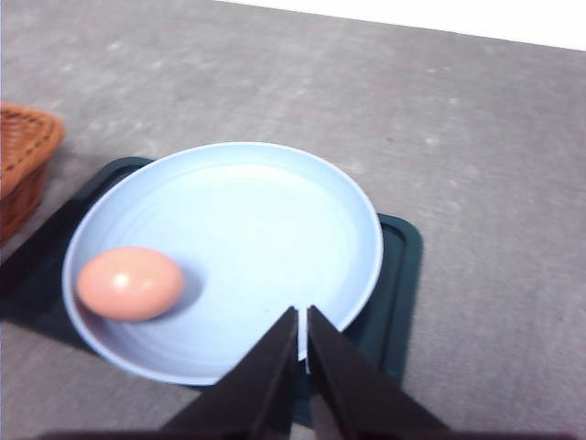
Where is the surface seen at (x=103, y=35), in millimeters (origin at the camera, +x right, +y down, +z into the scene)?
(-260, -242, 548)

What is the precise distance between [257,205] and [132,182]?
9.3 centimetres

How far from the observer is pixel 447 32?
0.586 m

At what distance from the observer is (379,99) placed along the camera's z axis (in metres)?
0.455

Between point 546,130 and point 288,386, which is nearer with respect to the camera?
point 288,386

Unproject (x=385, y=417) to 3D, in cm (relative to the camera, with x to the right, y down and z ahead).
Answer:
(1.4, 3.3, 6.9)

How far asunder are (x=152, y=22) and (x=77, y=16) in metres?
0.112

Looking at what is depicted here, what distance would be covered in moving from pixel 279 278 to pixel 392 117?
0.783 ft

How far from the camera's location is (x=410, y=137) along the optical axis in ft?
1.334

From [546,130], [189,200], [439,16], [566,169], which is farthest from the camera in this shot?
[439,16]

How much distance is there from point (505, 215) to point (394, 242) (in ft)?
0.332

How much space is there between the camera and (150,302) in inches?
9.16

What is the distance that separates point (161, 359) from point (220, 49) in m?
0.422

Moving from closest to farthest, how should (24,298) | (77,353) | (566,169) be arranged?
1. (77,353)
2. (24,298)
3. (566,169)

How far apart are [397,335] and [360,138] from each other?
21.3 centimetres

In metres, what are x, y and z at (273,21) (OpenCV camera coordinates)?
(-0.040, -0.283, 0.596)

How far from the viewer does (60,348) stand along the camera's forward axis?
0.245 meters

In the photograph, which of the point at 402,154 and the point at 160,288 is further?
the point at 402,154

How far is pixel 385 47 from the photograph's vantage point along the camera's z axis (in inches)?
21.51

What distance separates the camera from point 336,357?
0.295 ft

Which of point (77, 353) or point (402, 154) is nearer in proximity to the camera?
point (77, 353)

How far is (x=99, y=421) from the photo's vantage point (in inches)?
8.60

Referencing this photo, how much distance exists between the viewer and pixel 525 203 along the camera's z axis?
34.4cm
